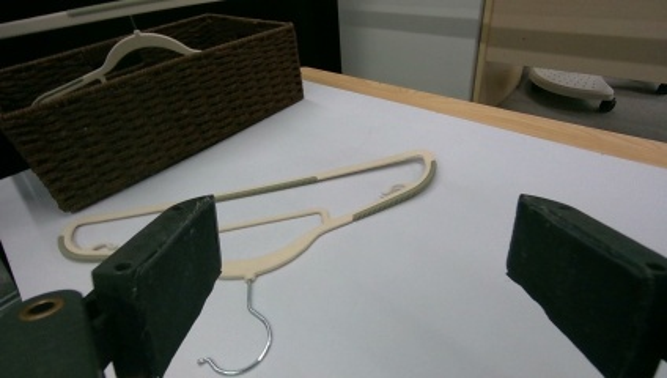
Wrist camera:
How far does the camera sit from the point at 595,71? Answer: 119.8 centimetres.
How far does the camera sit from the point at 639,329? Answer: 6.2 centimetres.
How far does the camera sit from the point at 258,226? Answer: 34.2 centimetres.
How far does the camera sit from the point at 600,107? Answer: 157.1 centimetres.
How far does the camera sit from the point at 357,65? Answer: 169.3 centimetres.
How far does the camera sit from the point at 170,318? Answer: 7.1 centimetres.
